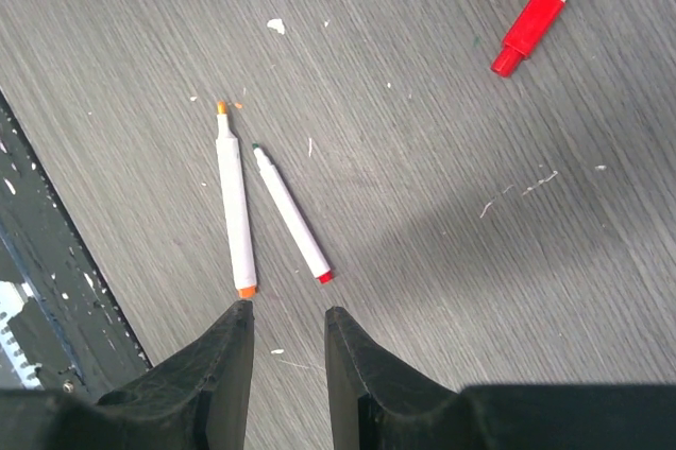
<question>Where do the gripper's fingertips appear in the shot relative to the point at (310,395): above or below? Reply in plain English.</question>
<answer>The gripper's fingertips appear above the point at (310,395) in the shot.</answer>
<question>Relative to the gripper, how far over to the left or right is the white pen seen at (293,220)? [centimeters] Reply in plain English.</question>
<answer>About 0.2cm right, I think.</answer>
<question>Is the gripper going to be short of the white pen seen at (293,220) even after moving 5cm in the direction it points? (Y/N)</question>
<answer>Y</answer>
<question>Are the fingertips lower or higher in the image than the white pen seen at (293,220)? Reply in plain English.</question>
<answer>The fingertips are lower in the image.</answer>
